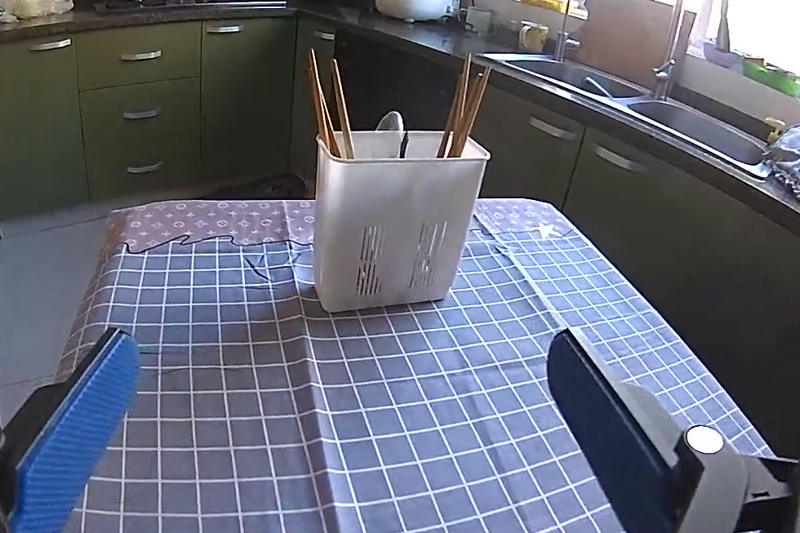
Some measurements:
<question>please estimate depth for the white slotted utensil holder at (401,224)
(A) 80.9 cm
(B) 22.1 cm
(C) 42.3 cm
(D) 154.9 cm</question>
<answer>(C) 42.3 cm</answer>
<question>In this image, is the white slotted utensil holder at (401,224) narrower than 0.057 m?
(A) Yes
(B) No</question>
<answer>(B) No</answer>
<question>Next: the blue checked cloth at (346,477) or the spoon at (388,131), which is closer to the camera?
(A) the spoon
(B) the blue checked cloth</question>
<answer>(B) the blue checked cloth</answer>
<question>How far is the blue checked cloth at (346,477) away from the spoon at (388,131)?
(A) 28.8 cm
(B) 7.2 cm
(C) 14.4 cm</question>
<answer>(A) 28.8 cm</answer>
